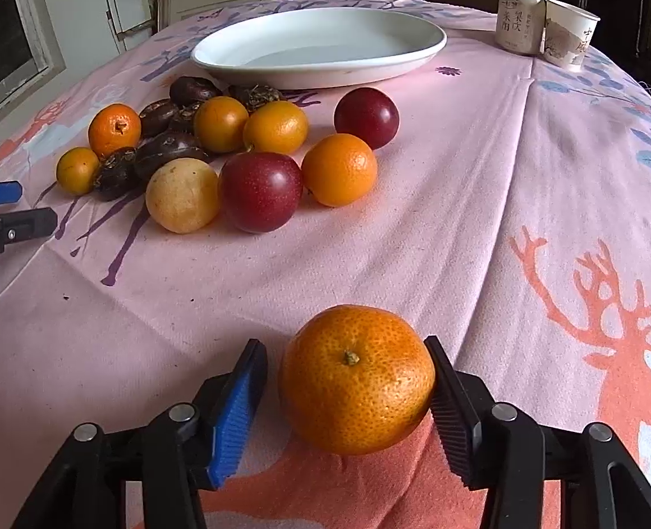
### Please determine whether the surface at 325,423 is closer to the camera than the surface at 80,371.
Yes.

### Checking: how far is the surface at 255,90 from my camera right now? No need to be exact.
Approx. 9 in.

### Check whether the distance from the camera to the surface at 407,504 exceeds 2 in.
Yes.

